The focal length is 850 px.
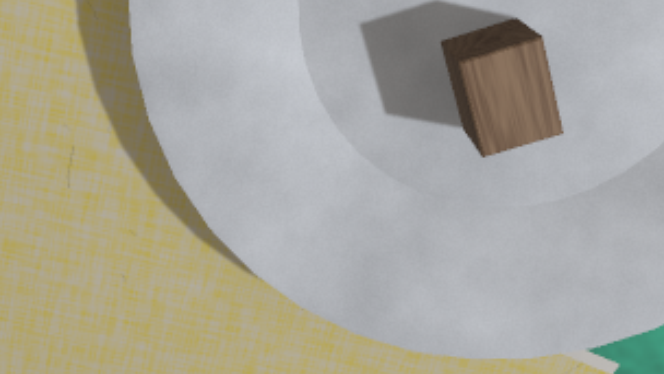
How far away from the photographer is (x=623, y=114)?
31.4 cm

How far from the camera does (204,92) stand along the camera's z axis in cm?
28.8

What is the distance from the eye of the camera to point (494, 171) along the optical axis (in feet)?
1.048

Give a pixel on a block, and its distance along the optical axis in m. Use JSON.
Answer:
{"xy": [503, 86], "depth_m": 0.275}

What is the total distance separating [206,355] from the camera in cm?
34.9
